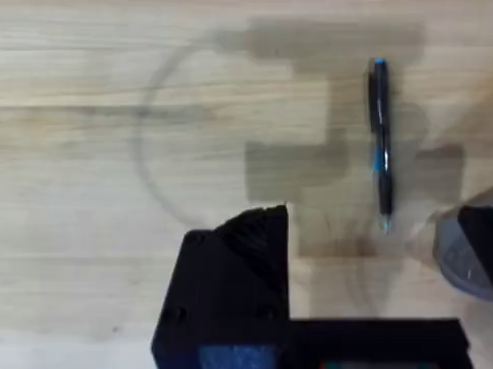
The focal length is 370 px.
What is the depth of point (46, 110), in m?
0.32
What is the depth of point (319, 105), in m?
0.32
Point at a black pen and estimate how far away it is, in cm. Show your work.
Pixel: (378, 72)
Opposite edges: (376, 58), (384, 228)
Span in pixels = sqrt((384 - 376)**2 + (228 - 58)**2) = 170 px
True span ~ 14.6 cm
Distance = focal length * true span / span in pixels = 370 * 14.6 / 170 = 31.8 cm
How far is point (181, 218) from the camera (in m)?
0.34
